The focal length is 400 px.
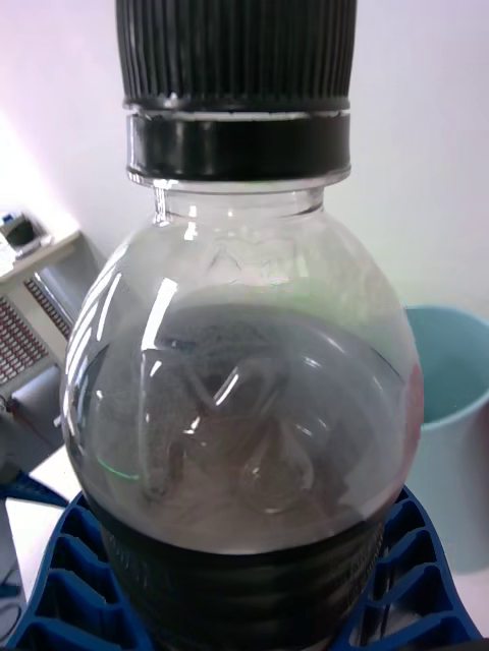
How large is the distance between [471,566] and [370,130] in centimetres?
45.6

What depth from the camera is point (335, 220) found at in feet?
1.76

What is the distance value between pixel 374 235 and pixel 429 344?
167 millimetres

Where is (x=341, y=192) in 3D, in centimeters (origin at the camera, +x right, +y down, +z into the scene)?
(12.8, -17.2, 50.5)

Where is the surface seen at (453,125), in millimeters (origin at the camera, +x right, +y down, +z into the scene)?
(197, -187, 364)

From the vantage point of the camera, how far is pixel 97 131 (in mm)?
1015

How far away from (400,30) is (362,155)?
0.12 metres

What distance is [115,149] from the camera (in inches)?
39.57

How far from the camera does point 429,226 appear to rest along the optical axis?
1.458 feet

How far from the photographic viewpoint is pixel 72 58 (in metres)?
0.88

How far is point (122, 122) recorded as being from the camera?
0.90m

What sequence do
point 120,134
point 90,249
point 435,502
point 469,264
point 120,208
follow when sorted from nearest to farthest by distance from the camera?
point 435,502, point 469,264, point 120,134, point 120,208, point 90,249

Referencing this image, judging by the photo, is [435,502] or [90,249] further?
[90,249]

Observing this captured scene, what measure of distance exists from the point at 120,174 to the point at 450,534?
41.86 inches

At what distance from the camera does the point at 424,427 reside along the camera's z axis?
29.7 centimetres

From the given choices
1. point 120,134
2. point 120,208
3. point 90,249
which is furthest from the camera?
point 90,249

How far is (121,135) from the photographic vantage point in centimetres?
94.4

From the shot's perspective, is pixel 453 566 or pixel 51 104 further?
pixel 51 104

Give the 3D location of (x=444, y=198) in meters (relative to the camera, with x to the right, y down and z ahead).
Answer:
(0.212, -0.135, 0.411)

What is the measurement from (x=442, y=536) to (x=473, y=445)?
0.386ft

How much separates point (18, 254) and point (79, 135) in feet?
3.56

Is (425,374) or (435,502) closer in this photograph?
(435,502)

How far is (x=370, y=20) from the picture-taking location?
1.208 feet
